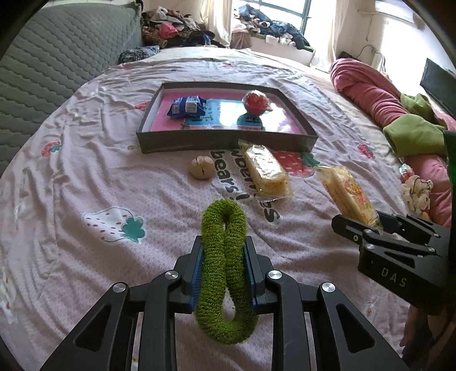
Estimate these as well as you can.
From the camera's viewpoint, the farther of the pink strawberry-print sheet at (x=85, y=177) and the red wrapped ball is the red wrapped ball.
To fit around the walnut, the fingers should spread 0.034 m.
From the camera's viewpoint, the closer of the green fuzzy scrunchie and the blue snack packet is the green fuzzy scrunchie.
The dark shallow box lies at roughly 0.259 m from the camera.
Looking through the camera, the walnut is about 0.217 m away.
